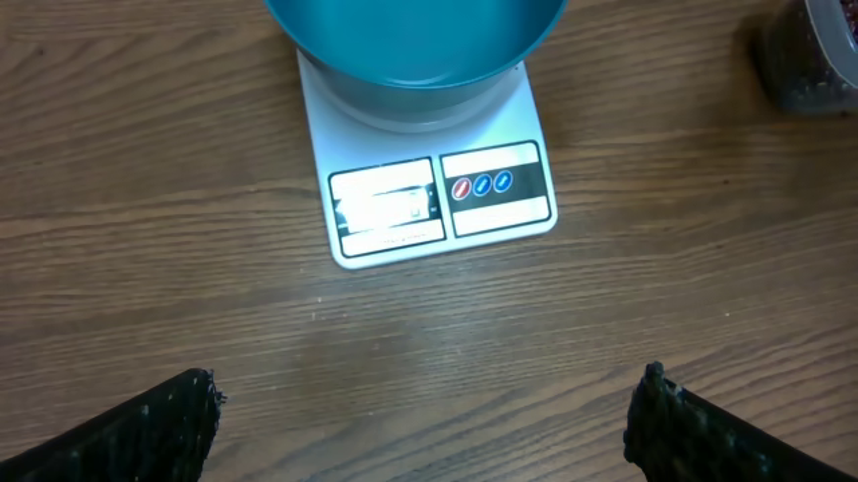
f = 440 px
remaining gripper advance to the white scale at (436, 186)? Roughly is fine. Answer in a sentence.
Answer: The forward offset of the white scale at (436, 186) from the gripper's fingertips along the gripper's pointing direction is 20 cm.
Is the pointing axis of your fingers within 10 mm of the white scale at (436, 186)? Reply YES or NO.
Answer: NO
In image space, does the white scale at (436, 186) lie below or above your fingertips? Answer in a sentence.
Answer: The white scale at (436, 186) appears above the fingertips in the photo.
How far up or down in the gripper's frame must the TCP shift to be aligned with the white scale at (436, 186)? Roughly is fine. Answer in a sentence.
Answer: In the gripper's frame, the vertical correction needed to align with the white scale at (436, 186) is 2 cm down.
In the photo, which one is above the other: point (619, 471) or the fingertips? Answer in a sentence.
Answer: The fingertips appear above point (619, 471) in the photo.
